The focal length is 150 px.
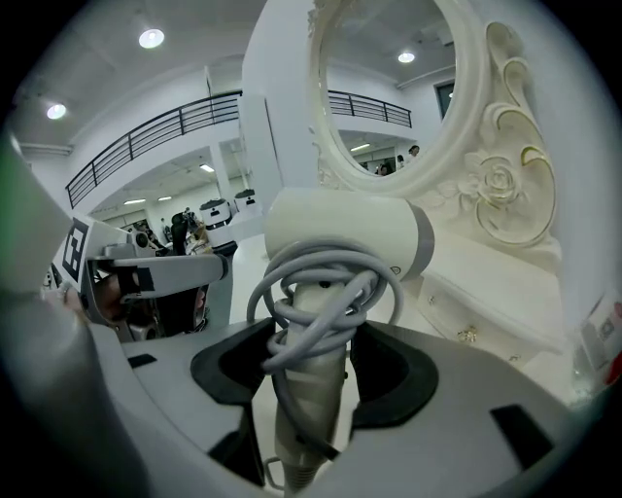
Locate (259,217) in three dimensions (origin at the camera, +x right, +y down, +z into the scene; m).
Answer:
(-0.508, -0.295, 1.320)

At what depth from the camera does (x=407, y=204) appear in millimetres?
98

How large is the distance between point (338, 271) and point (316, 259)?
1.6 centimetres

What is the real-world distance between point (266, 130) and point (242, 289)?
135.7 centimetres

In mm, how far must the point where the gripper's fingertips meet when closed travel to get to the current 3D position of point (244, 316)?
202

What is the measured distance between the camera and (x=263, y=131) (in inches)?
41.19

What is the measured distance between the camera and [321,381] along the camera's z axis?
7.4 cm

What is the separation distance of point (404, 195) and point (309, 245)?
0.890 ft

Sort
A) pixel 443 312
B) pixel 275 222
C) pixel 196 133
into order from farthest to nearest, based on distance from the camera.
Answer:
pixel 196 133
pixel 443 312
pixel 275 222

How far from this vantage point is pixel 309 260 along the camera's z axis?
0.089 m

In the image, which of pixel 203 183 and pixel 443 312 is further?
pixel 203 183

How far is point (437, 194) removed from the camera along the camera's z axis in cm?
20.0

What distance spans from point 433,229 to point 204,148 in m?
3.934

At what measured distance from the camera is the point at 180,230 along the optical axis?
1867 mm

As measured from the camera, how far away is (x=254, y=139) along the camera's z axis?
3.439 ft

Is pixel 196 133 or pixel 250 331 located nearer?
pixel 250 331

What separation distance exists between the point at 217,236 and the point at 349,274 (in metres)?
2.774

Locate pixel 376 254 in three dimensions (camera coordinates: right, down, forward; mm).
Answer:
(42, 4, 92)

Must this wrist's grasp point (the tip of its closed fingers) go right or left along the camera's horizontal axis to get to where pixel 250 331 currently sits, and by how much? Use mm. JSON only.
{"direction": "left", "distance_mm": 30}

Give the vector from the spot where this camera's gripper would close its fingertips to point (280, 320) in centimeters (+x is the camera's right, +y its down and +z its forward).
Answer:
(-1.6, -0.2, -1.0)

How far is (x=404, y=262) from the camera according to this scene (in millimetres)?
97

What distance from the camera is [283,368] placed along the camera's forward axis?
75mm

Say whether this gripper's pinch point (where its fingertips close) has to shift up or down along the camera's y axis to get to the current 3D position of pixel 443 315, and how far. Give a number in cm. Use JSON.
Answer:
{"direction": "down", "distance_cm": 3.0}

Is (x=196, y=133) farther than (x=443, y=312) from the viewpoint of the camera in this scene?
Yes

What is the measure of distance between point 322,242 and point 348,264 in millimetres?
21

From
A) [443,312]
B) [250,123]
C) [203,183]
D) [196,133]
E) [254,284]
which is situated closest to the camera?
[443,312]

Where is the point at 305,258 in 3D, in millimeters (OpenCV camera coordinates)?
(-5, 6, 89)
